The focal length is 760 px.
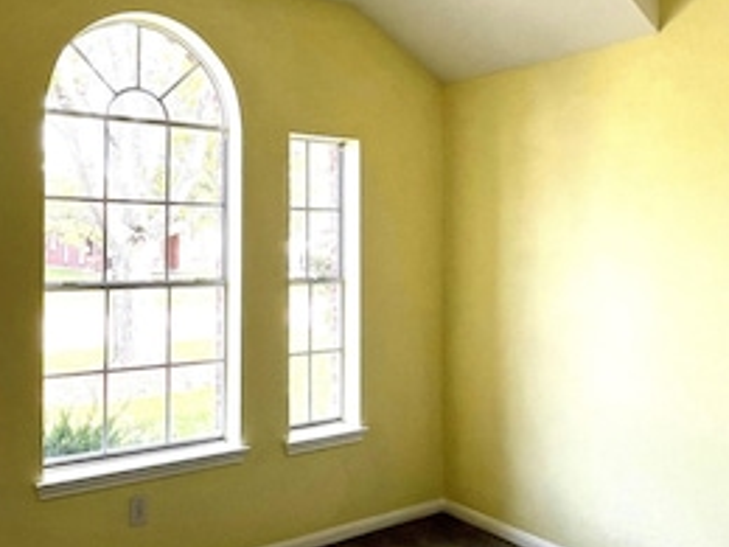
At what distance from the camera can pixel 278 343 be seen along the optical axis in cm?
364

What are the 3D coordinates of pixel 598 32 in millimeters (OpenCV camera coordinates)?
(1025, -1084, 3420)

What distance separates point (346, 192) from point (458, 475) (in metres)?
1.68

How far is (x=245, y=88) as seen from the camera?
3497mm

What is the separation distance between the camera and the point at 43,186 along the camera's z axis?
292 cm

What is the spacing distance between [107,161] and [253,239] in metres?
0.75

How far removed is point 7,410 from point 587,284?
2.58 m

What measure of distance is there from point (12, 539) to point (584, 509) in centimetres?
249

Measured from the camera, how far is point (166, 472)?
10.8 ft

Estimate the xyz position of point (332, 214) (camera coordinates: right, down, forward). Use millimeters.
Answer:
(-191, -327, 4056)

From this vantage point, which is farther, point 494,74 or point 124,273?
point 494,74

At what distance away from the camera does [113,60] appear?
10.6 feet

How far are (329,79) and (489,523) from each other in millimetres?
2449

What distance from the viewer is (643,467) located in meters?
3.43

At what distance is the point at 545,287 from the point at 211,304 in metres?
1.63

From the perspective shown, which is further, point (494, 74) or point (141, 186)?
point (494, 74)

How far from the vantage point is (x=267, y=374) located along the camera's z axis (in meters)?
3.61

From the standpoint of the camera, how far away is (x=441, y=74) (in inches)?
166

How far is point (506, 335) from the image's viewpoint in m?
4.04

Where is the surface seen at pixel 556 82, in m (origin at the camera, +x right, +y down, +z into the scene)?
(0.91, -0.93, 3.71)
